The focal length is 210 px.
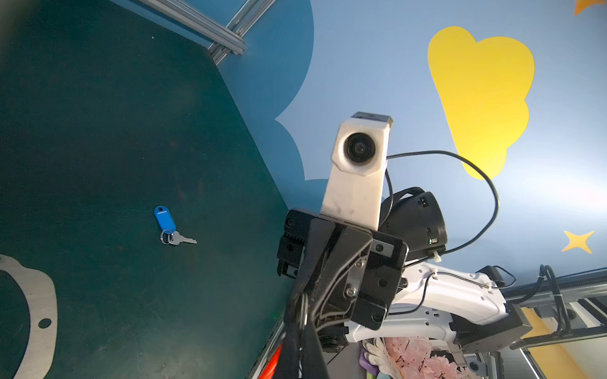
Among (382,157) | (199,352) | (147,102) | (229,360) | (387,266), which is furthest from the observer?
(147,102)

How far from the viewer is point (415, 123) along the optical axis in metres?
0.558

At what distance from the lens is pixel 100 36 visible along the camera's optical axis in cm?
37.4

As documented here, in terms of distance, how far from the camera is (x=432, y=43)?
49.9 cm

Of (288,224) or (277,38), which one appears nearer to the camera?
(288,224)

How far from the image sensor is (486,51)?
1.548ft

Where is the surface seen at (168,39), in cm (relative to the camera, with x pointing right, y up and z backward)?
(-31.4, 38.4, -51.0)

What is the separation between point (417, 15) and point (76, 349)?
809mm

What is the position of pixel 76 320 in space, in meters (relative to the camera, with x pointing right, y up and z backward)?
(-0.249, -0.114, -0.236)

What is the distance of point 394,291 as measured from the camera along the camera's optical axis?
0.528 feet

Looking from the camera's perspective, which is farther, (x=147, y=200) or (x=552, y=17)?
(x=552, y=17)

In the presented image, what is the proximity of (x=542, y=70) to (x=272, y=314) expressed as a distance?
0.766 metres

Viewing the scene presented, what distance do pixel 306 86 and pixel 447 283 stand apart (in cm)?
57.1

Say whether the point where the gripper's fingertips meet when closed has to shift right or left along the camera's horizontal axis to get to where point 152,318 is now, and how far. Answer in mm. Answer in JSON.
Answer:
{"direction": "left", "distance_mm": 203}

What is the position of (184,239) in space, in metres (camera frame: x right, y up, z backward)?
(-0.199, -0.048, -0.370)

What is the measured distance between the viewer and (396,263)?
162 mm

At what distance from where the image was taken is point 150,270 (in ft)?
1.028

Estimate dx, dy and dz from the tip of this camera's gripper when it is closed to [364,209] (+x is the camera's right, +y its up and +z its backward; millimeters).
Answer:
(50, 51, -66)

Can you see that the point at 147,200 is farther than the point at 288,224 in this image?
Yes

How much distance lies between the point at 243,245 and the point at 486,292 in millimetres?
448

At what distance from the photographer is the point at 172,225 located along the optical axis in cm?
35.6

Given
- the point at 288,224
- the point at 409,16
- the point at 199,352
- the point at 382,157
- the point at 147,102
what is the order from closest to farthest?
the point at 382,157 < the point at 288,224 < the point at 199,352 < the point at 147,102 < the point at 409,16

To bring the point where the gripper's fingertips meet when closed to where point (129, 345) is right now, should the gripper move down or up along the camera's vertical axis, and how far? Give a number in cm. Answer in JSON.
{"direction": "down", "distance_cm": 10.7}

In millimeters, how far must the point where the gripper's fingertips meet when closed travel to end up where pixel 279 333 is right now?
440

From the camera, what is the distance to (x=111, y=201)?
11.89 inches

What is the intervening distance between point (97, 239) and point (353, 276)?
0.326m

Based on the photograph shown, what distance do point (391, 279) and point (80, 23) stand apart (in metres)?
0.583
